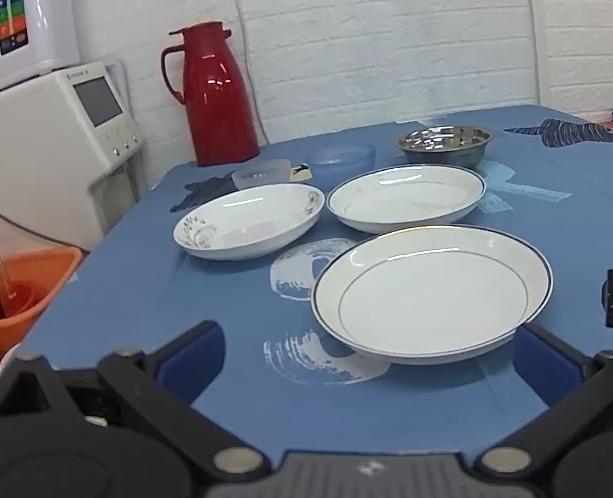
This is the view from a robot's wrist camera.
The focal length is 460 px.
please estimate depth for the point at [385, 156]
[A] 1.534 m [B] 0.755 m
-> B
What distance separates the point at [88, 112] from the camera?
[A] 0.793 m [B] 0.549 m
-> A
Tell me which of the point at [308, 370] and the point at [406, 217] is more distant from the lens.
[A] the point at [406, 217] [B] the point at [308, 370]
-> A
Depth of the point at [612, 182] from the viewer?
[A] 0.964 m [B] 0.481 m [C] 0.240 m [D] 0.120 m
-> B
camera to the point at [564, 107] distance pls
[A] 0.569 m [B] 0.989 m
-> B
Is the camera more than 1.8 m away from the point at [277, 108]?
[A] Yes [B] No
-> B
